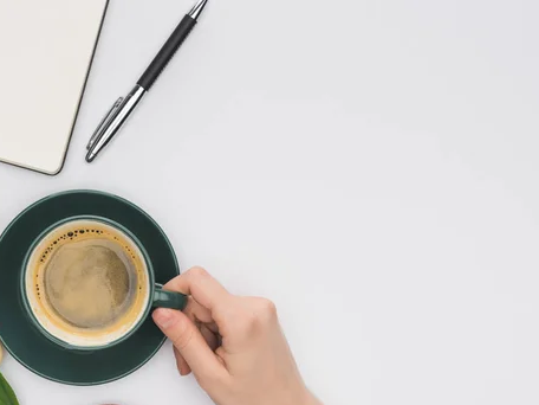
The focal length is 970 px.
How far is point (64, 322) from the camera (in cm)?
70.6
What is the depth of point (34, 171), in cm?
72.2
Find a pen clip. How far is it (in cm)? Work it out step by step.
Pixel: (104, 122)
Edges: (88, 148), (122, 97)
Span in pixels = sqrt((122 - 88)^2 + (148 - 97)^2) = 61 px
True span: about 4.5 cm
Distance = focal length * true span / span in pixels = 970 * 4.5 / 61 = 71.6 cm
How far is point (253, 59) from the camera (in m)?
0.731
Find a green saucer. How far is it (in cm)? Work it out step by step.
Pixel: (21, 319)
Edges: (59, 380), (85, 191)
Span in pixels = sqrt((85 - 59)^2 + (380 - 191)^2) = 191 px
True span: about 13.9 cm
Distance = focal length * true span / span in pixels = 970 * 13.9 / 191 = 70.6 cm
